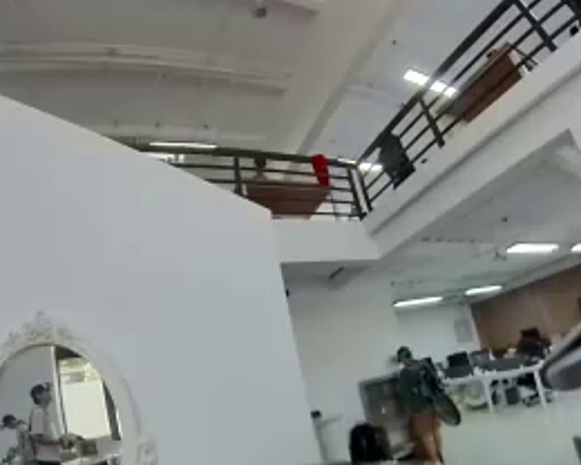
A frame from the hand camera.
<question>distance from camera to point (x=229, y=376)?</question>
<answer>Its depth is about 1.26 m.</answer>
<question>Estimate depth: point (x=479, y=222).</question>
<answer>Roughly 3.77 m from the viewpoint.</answer>
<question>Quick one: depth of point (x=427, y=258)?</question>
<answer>Estimated at 4.31 m.</answer>
